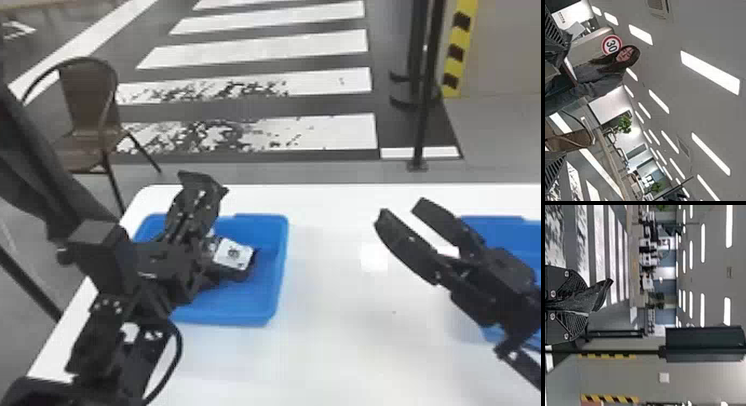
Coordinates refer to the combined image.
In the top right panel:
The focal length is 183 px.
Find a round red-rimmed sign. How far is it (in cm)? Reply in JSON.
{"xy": [611, 44], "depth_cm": 393.8}
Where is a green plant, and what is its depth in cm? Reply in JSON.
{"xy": [623, 124], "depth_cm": 723.3}
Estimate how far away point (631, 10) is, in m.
4.363
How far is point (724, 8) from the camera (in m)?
2.086
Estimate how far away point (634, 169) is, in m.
6.835
